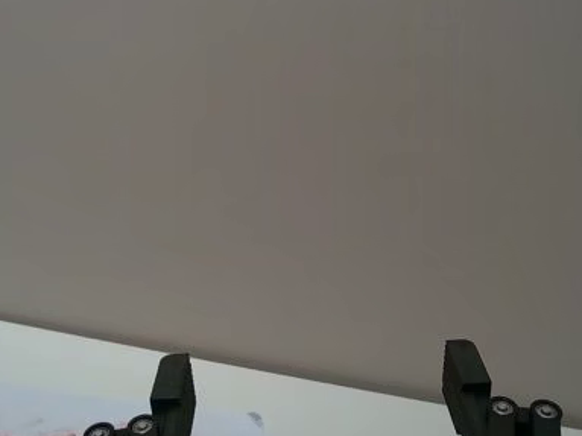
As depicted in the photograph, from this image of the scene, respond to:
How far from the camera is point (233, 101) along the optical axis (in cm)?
37.6

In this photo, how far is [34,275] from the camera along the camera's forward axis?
0.488m

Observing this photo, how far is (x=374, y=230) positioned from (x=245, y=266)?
0.099 metres

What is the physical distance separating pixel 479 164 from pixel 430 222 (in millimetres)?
48

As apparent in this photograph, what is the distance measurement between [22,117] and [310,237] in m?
0.225

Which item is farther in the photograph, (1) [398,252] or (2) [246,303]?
(2) [246,303]

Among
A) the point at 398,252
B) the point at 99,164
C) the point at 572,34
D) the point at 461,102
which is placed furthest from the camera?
the point at 99,164

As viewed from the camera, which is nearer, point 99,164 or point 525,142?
point 525,142

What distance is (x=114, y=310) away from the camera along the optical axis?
0.480 m

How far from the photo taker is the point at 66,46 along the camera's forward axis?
39.4 cm

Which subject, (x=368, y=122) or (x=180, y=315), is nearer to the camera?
(x=368, y=122)

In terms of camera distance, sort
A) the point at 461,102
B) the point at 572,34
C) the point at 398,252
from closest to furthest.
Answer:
the point at 572,34
the point at 461,102
the point at 398,252

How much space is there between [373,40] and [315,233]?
5.14 inches

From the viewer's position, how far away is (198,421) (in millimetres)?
405

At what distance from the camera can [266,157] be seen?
15.18 inches

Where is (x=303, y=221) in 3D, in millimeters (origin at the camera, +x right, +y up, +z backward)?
(8, -2, -397)

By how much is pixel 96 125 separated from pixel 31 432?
208 millimetres

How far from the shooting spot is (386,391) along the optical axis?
1.428 ft

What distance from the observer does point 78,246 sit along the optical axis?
46.4 centimetres

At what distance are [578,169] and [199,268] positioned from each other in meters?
0.260

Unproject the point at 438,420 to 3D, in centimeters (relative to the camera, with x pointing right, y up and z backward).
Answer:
(10.0, -13.7, -40.4)

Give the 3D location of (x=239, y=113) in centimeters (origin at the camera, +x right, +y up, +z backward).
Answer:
(-3.2, 6.6, -37.8)

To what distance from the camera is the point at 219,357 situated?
0.469 m
